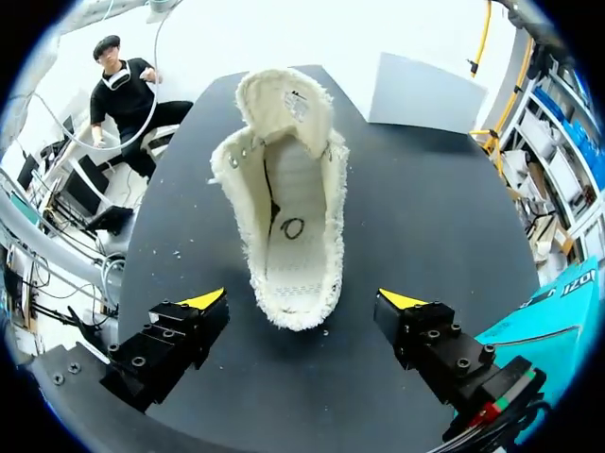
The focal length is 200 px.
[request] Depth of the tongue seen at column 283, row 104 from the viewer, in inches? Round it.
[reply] 6 in
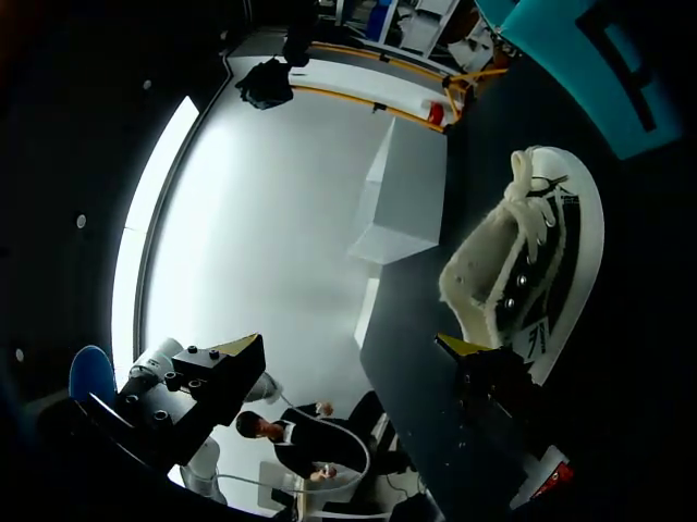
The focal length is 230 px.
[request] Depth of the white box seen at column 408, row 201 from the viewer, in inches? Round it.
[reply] 17 in
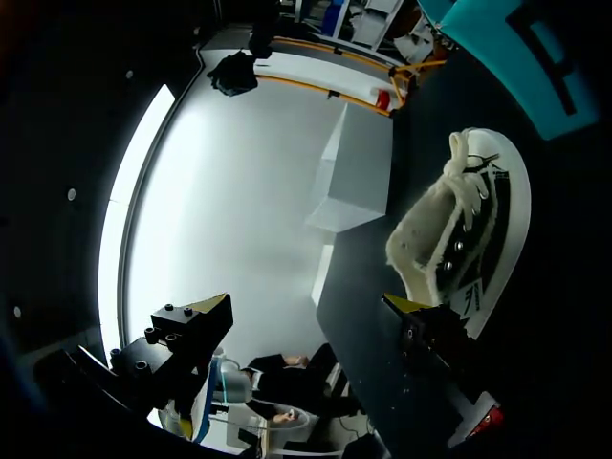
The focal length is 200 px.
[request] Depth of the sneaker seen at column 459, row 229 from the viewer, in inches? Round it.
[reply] 5 in
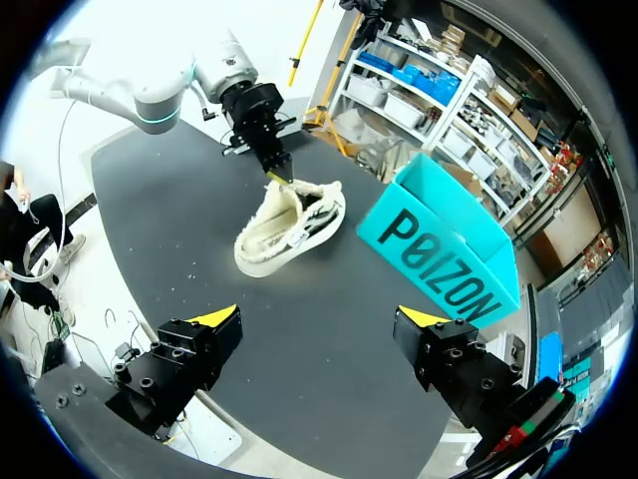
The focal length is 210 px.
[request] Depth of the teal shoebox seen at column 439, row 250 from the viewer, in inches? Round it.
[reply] 14 in
